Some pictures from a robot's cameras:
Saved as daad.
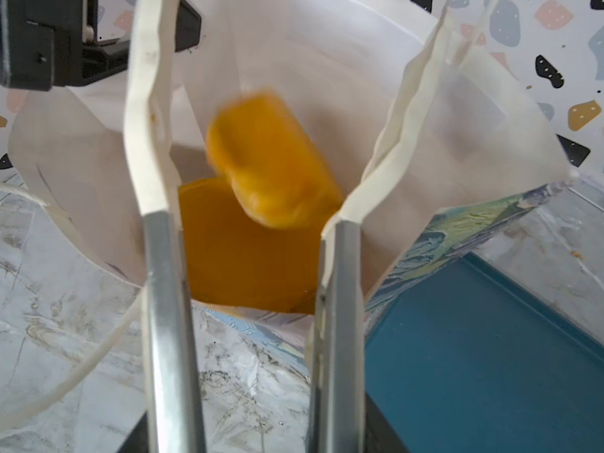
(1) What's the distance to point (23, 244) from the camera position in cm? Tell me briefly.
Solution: Along the camera's viewing axis, point (23, 244) is 38.1 cm out.
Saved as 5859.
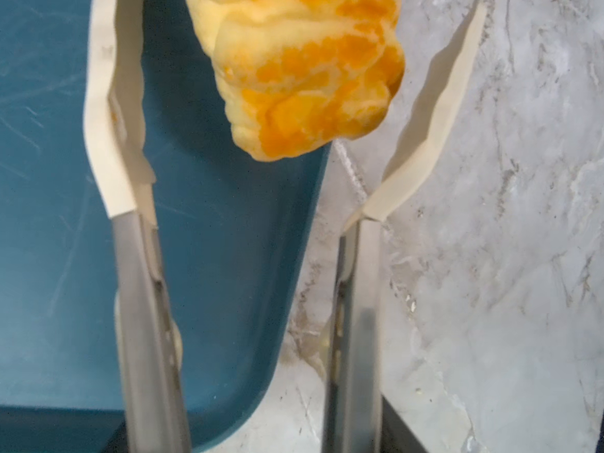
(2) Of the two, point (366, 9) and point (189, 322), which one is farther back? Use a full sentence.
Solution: Of point (366, 9) and point (189, 322), the camera is farther from point (189, 322).
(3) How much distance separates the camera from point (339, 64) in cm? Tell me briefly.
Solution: Point (339, 64) is at a depth of 9.1 cm.
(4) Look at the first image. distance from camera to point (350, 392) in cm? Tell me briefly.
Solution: The camera is separated from point (350, 392) by 7.1 cm.
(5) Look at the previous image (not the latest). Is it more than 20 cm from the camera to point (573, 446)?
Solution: Yes.
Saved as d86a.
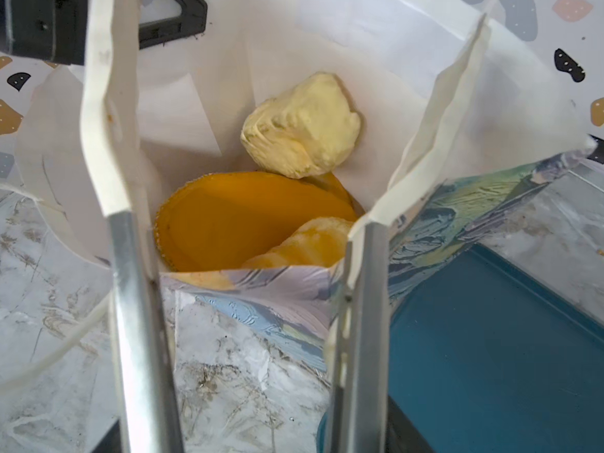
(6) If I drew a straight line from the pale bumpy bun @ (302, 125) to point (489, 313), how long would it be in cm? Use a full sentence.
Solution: The Euclidean distance from the pale bumpy bun @ (302, 125) to point (489, 313) measures 28.5 cm.
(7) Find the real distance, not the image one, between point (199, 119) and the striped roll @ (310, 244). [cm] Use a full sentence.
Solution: Between point (199, 119) and the striped roll @ (310, 244), the distance is 11.0 cm.
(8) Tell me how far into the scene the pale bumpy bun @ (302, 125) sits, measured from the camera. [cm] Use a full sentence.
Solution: Looking through the camera, the pale bumpy bun @ (302, 125) is about 21.9 cm away.
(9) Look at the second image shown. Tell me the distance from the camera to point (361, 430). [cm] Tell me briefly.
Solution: The picture puts point (361, 430) at a depth of 7.0 cm.
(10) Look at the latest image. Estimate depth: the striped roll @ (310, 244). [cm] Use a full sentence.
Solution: Measured from the camera, the striped roll @ (310, 244) is 21.9 cm away.
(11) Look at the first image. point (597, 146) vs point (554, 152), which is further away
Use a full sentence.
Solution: From the camera's viewpoint, the farther of point (597, 146) and point (554, 152) is point (597, 146).
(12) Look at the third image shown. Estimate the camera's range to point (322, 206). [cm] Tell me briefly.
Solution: Point (322, 206) sits 25.0 cm from the camera.
